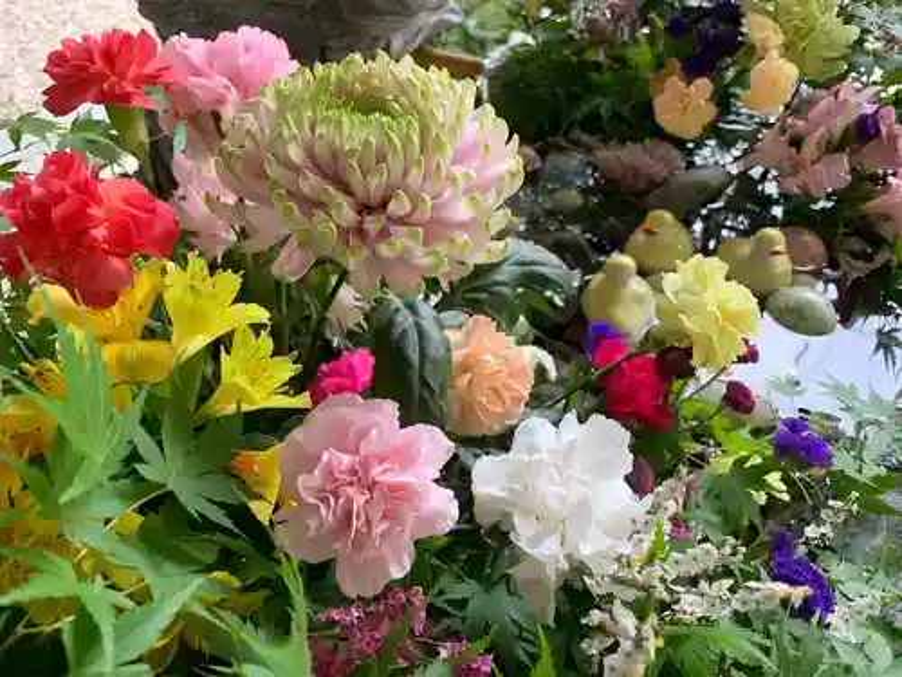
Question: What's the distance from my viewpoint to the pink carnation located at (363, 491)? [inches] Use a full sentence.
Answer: The pink carnation located at (363, 491) lies at roughly 26.9 in from the camera.

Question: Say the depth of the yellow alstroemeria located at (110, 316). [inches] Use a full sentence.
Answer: In this image, the depth of the yellow alstroemeria located at (110, 316) is roughly 27.3 in.

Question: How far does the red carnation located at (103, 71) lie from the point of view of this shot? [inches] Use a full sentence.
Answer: The red carnation located at (103, 71) appears at a camera distance of 29.8 in.

